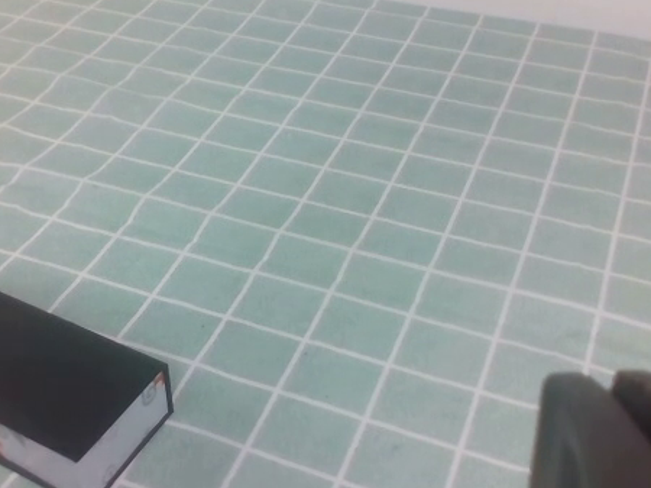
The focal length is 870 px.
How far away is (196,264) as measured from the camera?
20.97 inches

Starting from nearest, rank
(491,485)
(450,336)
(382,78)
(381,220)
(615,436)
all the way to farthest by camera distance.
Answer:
(615,436)
(491,485)
(450,336)
(381,220)
(382,78)

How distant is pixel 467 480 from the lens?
42.0 centimetres

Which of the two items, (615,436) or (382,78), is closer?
(615,436)

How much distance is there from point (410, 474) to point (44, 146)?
363 millimetres

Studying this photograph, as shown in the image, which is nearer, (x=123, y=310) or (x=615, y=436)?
(x=615, y=436)

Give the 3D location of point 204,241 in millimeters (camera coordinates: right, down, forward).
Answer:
(-76, -2, 549)

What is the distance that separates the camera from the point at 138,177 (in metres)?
0.60

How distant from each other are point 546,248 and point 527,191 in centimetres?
5.6

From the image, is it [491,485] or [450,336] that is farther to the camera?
[450,336]

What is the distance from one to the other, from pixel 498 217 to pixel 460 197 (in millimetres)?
30

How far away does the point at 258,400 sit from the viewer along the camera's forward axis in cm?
45.3

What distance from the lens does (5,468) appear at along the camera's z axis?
0.41 metres

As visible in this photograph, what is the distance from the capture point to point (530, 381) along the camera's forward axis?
0.47 metres

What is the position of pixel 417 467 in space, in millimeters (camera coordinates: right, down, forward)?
(44, 108, 425)

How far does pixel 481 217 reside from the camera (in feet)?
1.87

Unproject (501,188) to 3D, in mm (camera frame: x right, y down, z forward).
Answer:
(116, -36, 594)

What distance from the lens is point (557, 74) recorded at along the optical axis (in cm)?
70.5

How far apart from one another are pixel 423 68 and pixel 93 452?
17.35 inches

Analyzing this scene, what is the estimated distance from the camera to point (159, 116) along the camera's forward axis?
655mm

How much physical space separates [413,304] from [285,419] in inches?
4.36

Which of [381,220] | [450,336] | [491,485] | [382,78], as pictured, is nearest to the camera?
[491,485]

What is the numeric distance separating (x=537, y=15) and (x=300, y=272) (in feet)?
1.20
